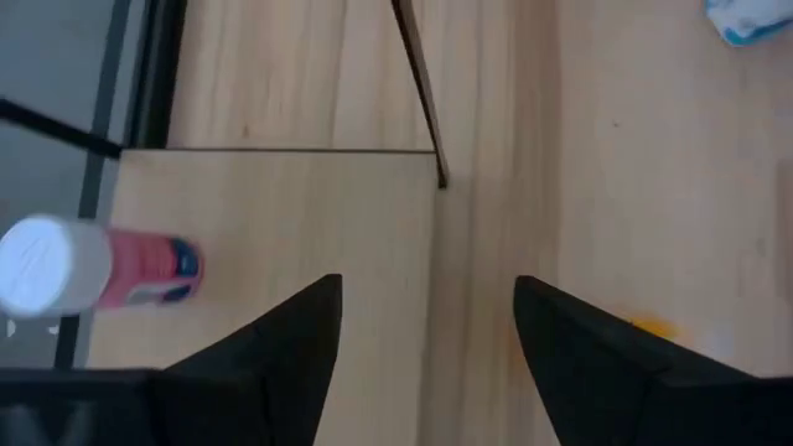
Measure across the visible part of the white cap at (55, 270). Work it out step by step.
Physical span ≈ 3.8 cm
Endpoints: (55, 217), (55, 315)
Span in the image = 315 − 217 = 98 px
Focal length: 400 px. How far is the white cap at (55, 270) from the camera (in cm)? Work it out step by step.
Depth = focal length × physical span / span in the image = 400 × 3.8 / 98 = 15.5 cm
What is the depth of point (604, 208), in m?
0.231
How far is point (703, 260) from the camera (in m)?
0.217
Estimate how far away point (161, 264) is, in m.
0.193
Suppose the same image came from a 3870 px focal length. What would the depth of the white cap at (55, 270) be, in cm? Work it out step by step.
Depth = focal length × physical span / span in the image = 3870 × 3.8 / 98 = 150.1 cm
